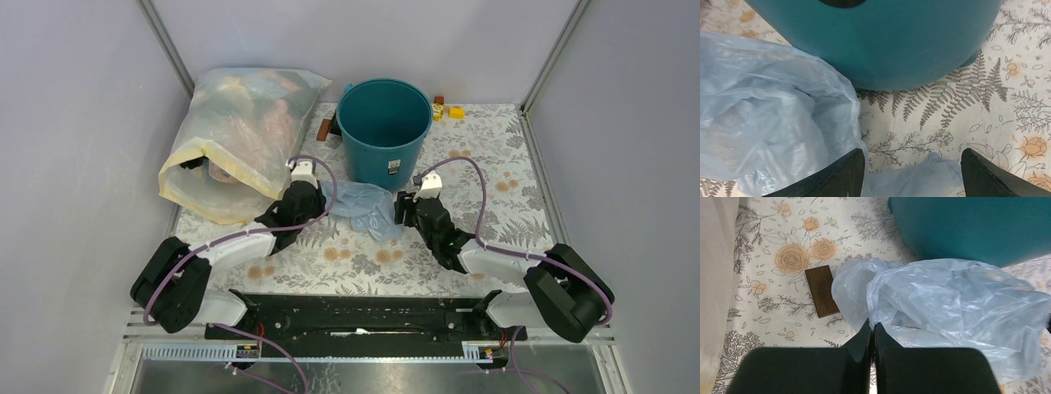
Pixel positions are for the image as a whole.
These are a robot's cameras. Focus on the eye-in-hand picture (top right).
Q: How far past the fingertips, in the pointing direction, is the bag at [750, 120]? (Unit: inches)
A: 1.4 inches.
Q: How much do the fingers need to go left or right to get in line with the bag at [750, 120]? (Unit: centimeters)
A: Left: 11.5 centimeters.
